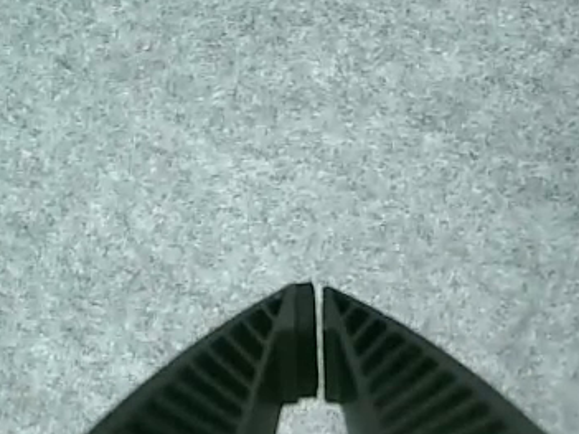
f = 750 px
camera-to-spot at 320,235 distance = 10.0 inches
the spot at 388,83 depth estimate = 9.6 inches
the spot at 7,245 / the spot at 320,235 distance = 4.3 inches
